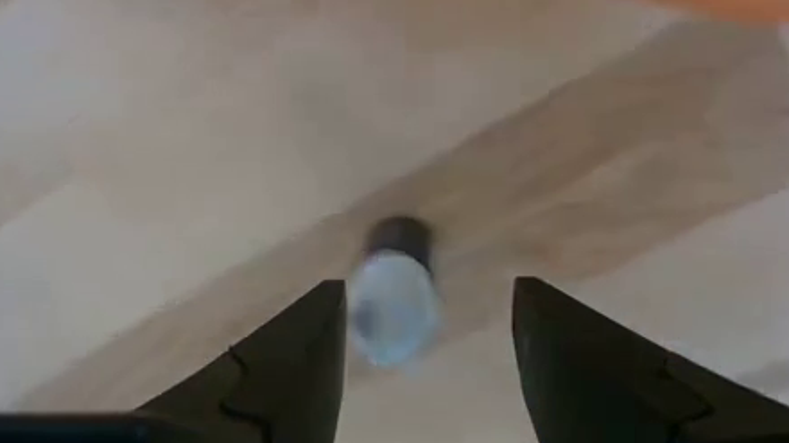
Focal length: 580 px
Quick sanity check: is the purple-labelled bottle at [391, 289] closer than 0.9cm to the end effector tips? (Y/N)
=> N.
